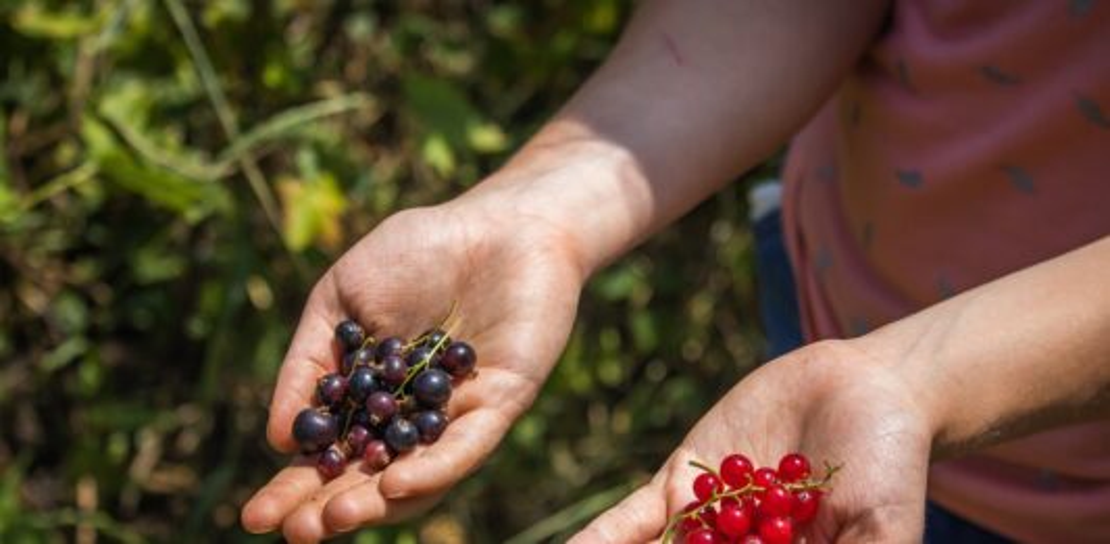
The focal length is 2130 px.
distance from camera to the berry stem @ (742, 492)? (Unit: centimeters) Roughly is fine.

79

